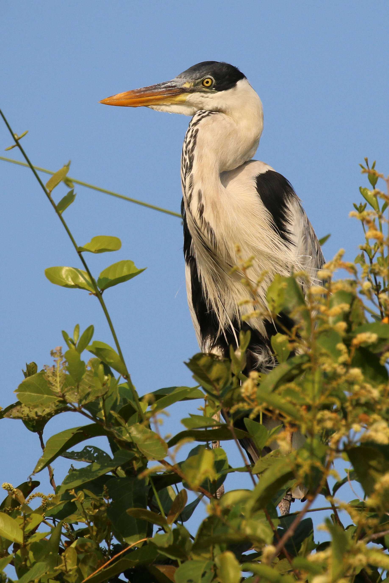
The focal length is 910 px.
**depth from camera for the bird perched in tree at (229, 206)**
134.6 centimeters.

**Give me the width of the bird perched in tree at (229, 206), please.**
17.7 centimeters.

